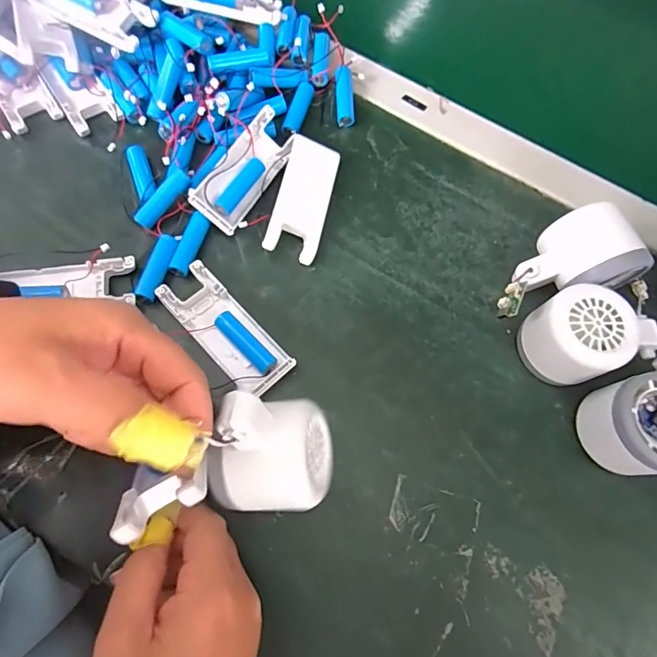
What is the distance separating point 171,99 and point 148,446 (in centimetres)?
30.6

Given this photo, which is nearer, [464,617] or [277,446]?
[277,446]

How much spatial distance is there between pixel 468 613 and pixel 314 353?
7.35 inches

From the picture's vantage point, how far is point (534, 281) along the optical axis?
0.322m

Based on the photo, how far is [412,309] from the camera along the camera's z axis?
0.338 meters

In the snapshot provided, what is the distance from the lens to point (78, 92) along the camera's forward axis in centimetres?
37.7

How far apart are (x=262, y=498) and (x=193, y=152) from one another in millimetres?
271

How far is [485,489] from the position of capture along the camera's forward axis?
0.975 ft

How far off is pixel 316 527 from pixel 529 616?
13.8cm

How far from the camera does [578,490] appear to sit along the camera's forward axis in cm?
30.0

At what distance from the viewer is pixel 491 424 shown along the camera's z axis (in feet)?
1.021

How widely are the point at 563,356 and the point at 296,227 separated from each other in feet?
0.668

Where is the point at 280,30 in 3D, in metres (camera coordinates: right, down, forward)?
(-0.042, -0.263, 0.399)

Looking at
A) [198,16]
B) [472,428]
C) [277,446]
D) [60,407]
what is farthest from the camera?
[198,16]

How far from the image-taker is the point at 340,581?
0.271 metres

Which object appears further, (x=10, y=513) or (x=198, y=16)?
(x=198, y=16)

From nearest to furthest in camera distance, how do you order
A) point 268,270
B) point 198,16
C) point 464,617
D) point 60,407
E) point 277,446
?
point 60,407, point 277,446, point 464,617, point 268,270, point 198,16

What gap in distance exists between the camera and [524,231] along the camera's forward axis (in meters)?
0.367

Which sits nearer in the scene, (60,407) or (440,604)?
(60,407)

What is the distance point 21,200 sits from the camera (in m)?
0.349

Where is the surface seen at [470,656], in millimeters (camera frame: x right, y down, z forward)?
(83, 190, 262)

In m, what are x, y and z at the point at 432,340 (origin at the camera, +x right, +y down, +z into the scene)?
(0.076, 0.009, 0.331)

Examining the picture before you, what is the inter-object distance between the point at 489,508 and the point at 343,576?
10.3 cm
